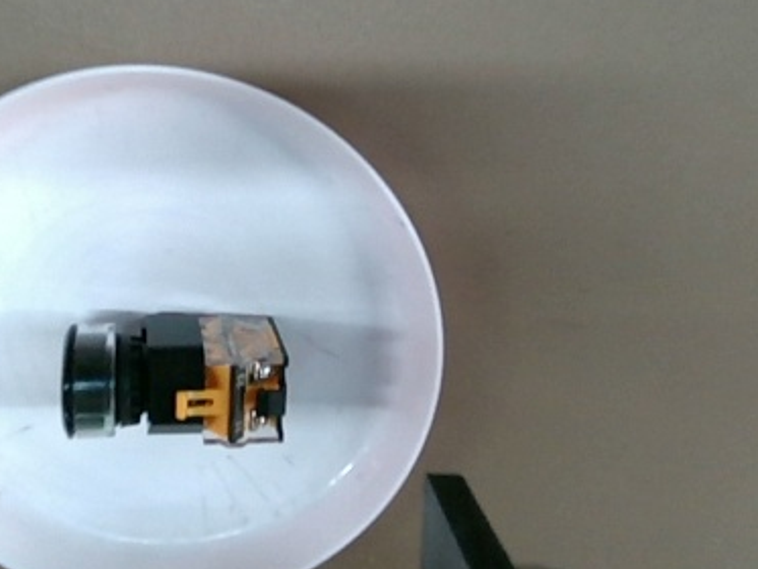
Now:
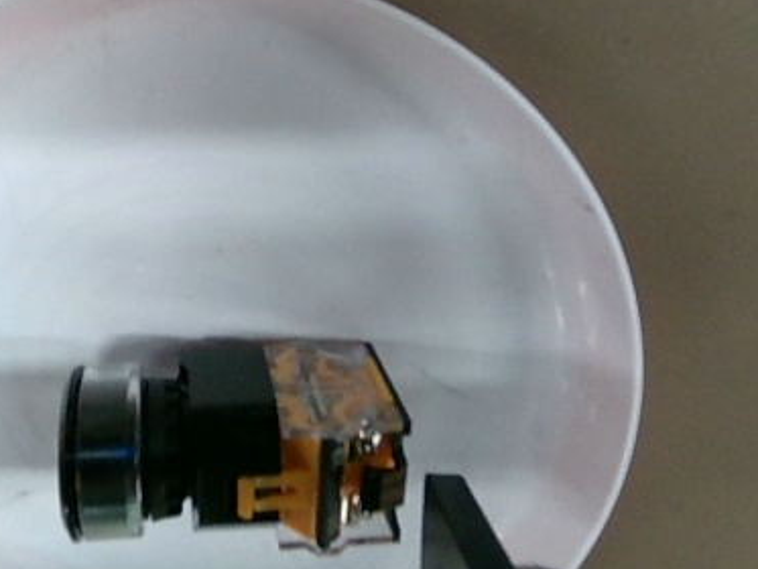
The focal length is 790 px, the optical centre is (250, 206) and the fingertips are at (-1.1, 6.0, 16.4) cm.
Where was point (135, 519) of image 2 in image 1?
[110, 423]
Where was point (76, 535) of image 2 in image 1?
[71, 432]
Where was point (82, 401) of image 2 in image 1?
[76, 346]
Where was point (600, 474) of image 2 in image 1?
[419, 407]
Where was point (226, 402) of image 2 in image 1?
[170, 345]
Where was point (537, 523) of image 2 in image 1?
[382, 444]
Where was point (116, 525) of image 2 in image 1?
[98, 427]
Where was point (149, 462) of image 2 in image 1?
[119, 388]
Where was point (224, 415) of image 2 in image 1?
[169, 352]
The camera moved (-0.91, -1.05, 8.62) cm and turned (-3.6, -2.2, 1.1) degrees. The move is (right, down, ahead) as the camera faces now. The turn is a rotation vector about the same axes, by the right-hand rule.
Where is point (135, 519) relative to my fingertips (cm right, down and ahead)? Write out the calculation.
Match in image 1: (110, 423)
Lens distortion: small
Without the rotation = (110, 423) rotated by (3.6, 2.2, -1.1) degrees = (147, 372)
Parallax in y = 372 − 519 = -147 px
Pixels from centre = 372 − 206 = 166 px
Depth = (focal length × move down − pixels from centre × move ahead) ÷ parallax = (790 × (-1.05) − 166 × 8.62) ÷ (-147) = (-829.5 − 1430.92) ÷ (-147) = -2260.42 ÷ (-147) = 15.4 cm
Right of the camera = (x − centre x) × depth ÷ focal length = (135 − 250) × 15.4 ÷ 790 = -2.2 cm
Down from the camera = (y − centre y) × depth ÷ focal length = (519 − 206) × 15.4 ÷ 790 = 6.1 cm
Offset = (right, down, depth) − fingertips = (-2.2, 6.1, 15.4) − (-1.1, 6.0, 16.4) = (-1.1, 0.1, -1.0) cm
Between the fingers? yes
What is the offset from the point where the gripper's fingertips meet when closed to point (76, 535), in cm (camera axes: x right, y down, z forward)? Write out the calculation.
Match in image 1: (71, 432)
Lens distortion: small
Without the rotation = (71, 432) rotated by (3.6, 2.2, -1.1) degrees = (109, 381)
Parallax in y = 381 − 535 = -154 px
Pixels from centre = 381 − 206 = 175 px
Depth = (focal length × move down − pixels from centre × move ahead) ÷ parallax = (790 × (-1.05) − 175 × 8.62) ÷ (-154) = (-829.5 − 1508.5) ÷ (-154) = -2338 ÷ (-154) = 15.2 cm
Right of the camera = (x − centre x) × depth ÷ focal length = (76 − 250) × 15.2 ÷ 790 = -3.3 cm
Down from the camera = (y − centre y) × depth ÷ focal length = (535 − 206) × 15.2 ÷ 790 = 6.3 cm
Offset = (right, down, depth) − fingertips = (-3.3, 6.3, 15.2) − (-1.1, 6.0, 16.4) = (-2.2, 0.3, -1.2) cm
Between the fingers? maybe
